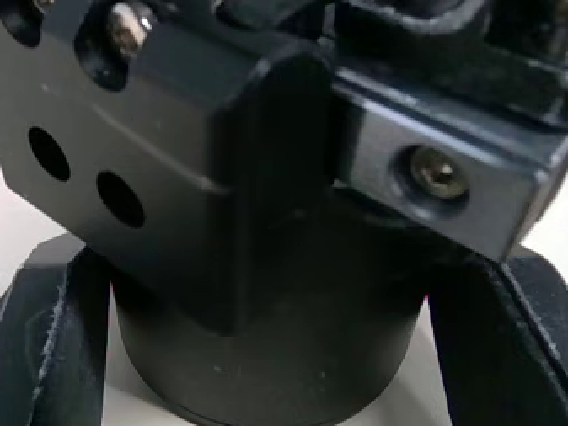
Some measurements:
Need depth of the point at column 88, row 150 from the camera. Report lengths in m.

0.060 m.

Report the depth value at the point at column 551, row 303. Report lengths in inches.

2.8 in.

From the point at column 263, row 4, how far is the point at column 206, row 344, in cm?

4.0 cm.

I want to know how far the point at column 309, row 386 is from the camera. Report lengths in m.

0.081 m.

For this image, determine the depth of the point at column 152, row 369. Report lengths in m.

0.087 m.

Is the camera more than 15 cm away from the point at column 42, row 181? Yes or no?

No.

